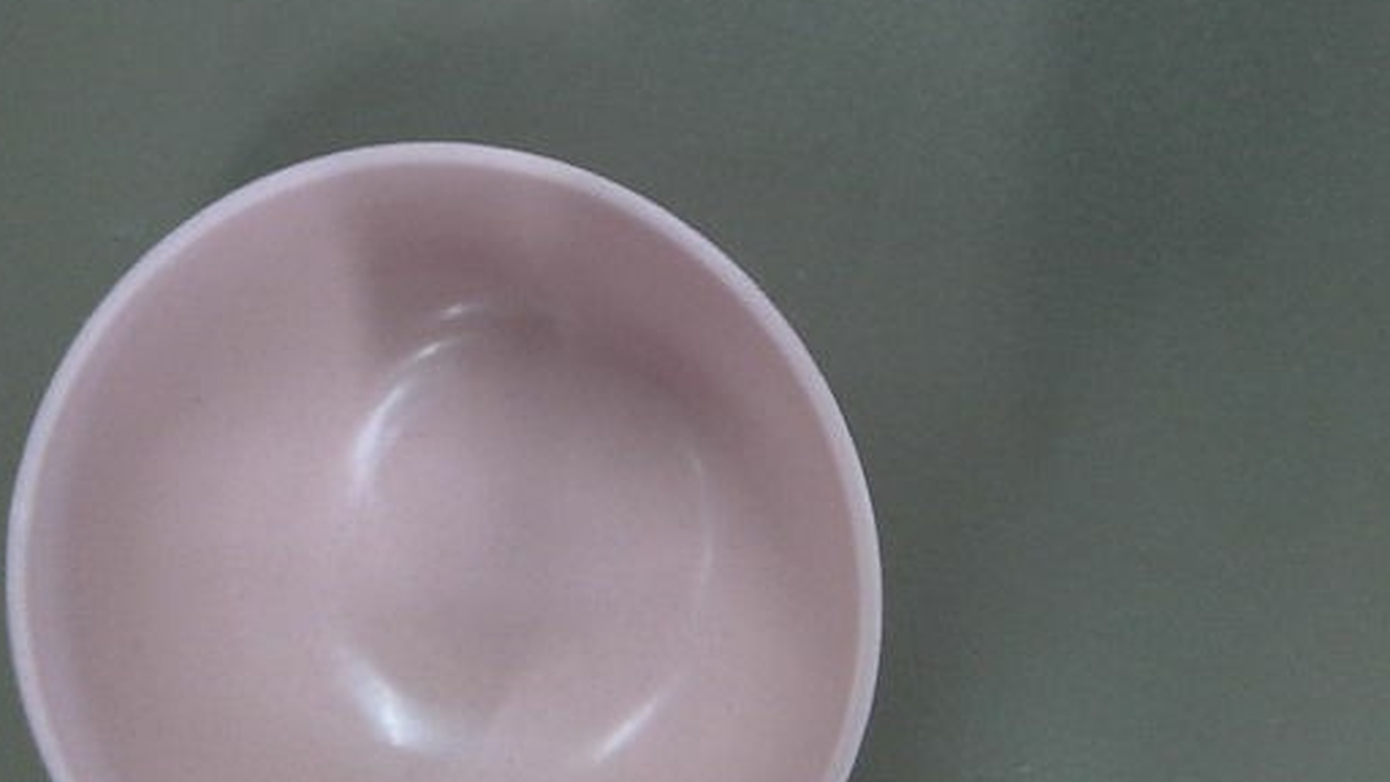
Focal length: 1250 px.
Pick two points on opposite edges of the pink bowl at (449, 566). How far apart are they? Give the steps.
Actual size ≈ 13.7 cm
Edge pixels: (9, 562), (875, 562)
Apparent size = 875 - 9 = 866 px
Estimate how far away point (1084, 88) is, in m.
0.232
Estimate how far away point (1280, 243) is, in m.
0.229
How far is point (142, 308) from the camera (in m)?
0.203
